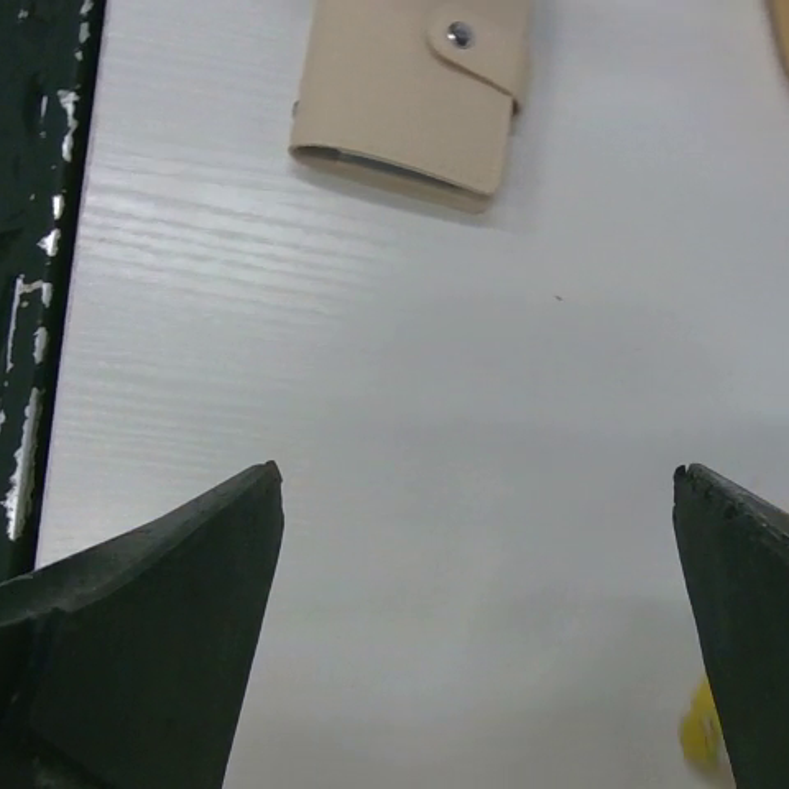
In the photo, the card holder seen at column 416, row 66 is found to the left of the gripper.
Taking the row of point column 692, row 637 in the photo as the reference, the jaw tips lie above it.
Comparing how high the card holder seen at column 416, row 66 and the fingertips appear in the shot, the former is higher.
